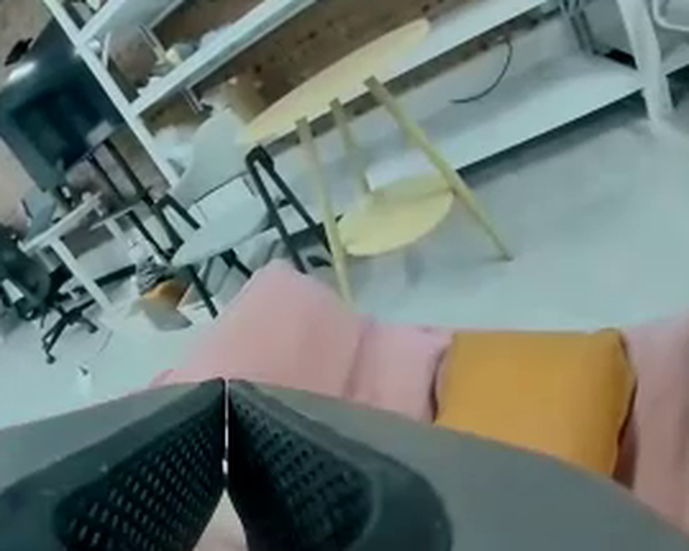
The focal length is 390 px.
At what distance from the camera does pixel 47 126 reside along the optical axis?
1758mm

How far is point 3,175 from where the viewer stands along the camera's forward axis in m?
2.585

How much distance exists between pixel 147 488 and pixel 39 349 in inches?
132.02

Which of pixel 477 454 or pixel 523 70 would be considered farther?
pixel 523 70

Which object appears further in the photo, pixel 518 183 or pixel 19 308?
pixel 19 308

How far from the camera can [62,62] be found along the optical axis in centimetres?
148.5

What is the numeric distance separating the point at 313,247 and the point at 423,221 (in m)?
0.823

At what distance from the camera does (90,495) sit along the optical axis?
69 millimetres

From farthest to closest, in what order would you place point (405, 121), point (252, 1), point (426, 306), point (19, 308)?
point (19, 308), point (252, 1), point (426, 306), point (405, 121)

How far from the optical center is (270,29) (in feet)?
5.609

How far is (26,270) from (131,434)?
2720mm

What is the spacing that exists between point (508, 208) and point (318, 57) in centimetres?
120.7

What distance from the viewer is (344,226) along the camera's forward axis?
123.8cm

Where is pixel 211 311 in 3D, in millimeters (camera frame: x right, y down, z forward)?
(-524, 157, 1512)

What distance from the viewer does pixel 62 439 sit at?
0.245 ft

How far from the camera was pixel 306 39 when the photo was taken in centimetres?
177.0

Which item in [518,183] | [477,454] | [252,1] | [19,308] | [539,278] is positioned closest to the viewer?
[477,454]

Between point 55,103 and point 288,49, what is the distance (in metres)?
1.408

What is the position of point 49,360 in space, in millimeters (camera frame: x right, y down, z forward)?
(-1947, 681, 2184)

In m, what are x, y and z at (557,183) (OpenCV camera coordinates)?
(0.775, -0.298, 1.366)

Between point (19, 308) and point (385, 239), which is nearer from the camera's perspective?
point (385, 239)

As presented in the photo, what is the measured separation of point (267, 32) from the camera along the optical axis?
174.0cm

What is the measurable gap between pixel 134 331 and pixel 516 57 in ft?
8.232
